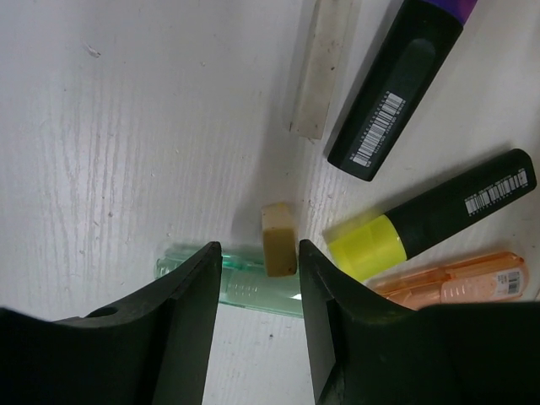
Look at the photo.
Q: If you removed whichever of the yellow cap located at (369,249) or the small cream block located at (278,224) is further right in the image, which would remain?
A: the small cream block
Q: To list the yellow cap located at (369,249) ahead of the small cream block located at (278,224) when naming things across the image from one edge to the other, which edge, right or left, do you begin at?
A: right
